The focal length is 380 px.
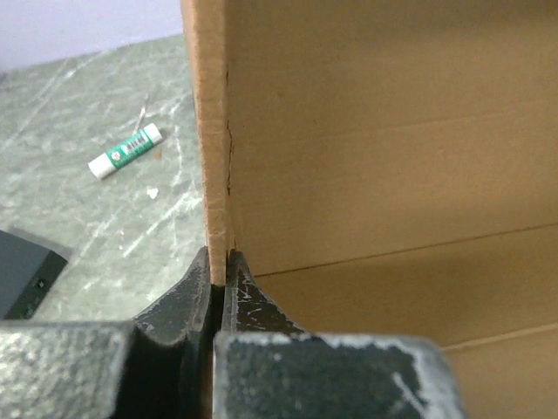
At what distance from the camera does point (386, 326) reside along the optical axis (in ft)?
0.67

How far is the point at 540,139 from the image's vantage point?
0.21m

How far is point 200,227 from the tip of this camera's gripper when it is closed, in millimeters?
188

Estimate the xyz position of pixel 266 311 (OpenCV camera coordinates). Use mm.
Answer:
(-3, 23, 86)

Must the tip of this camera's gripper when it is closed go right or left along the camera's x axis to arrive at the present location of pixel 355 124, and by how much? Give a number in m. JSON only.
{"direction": "right", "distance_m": 0.054}

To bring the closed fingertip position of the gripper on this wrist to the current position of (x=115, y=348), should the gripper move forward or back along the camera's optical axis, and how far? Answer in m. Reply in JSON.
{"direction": "back", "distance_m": 0.116}

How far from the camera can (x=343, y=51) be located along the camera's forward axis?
0.15 metres

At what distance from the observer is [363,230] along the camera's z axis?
0.21 meters

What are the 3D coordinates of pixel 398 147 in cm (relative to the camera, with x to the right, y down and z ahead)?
(5.6, -2.9, 18.4)

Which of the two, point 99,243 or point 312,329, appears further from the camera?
point 99,243

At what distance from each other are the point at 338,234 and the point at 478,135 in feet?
0.27

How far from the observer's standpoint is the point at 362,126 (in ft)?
0.56

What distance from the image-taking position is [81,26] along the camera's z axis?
50.7 centimetres

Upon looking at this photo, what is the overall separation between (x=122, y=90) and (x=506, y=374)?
476 millimetres

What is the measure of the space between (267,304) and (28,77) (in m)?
0.62

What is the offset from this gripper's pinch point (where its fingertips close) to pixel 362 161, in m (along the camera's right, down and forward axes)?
(0.060, -0.041, 0.035)

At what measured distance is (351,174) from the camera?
0.607 ft

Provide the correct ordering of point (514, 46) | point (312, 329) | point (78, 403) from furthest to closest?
point (312, 329)
point (514, 46)
point (78, 403)

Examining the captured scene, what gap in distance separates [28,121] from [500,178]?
1.747 ft

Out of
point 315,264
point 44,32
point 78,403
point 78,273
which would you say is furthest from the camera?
point 44,32

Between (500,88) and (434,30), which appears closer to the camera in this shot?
(434,30)

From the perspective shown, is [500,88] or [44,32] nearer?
[500,88]

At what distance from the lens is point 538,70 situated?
177 millimetres

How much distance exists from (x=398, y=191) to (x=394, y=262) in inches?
1.91

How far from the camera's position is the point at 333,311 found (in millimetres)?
203

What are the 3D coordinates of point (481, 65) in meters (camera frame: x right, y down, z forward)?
(0.085, -0.061, 0.167)

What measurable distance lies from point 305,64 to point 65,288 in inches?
11.69
